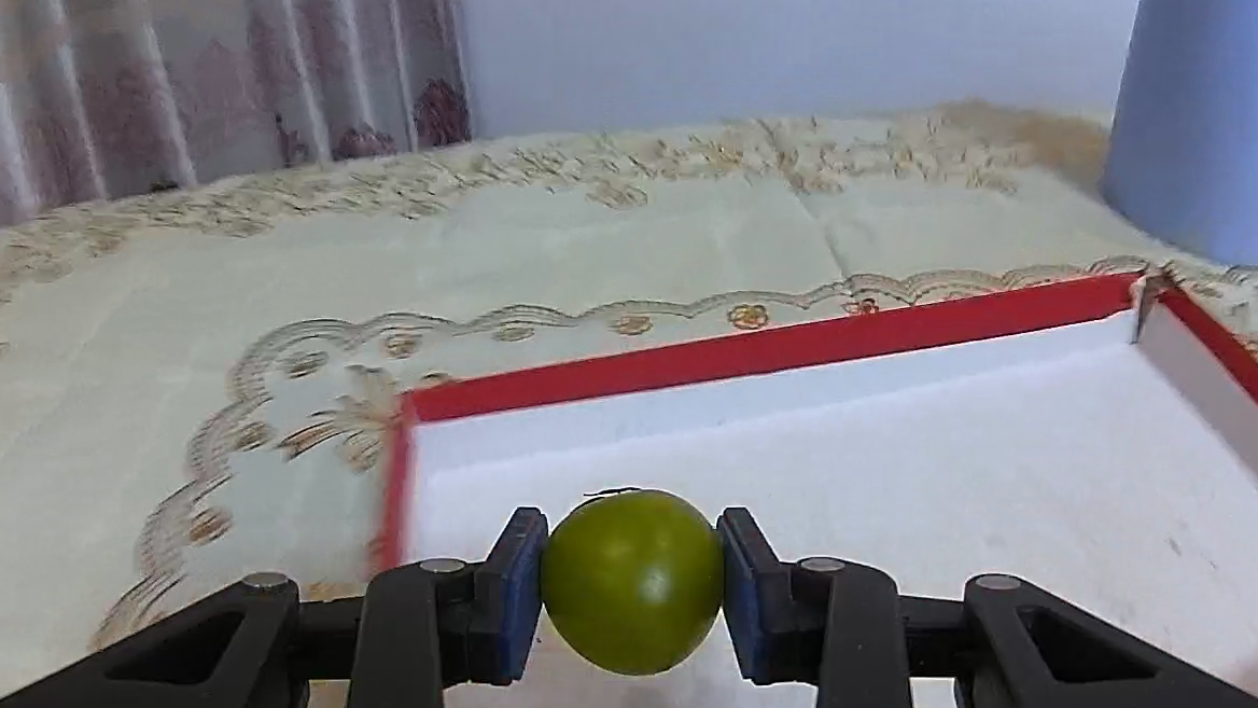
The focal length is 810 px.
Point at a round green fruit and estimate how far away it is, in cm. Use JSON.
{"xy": [634, 563], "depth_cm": 12.5}
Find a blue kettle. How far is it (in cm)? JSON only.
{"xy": [1227, 135], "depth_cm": 35.9}
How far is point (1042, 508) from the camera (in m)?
0.249
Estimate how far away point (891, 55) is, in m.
1.096
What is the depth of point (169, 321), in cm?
39.6
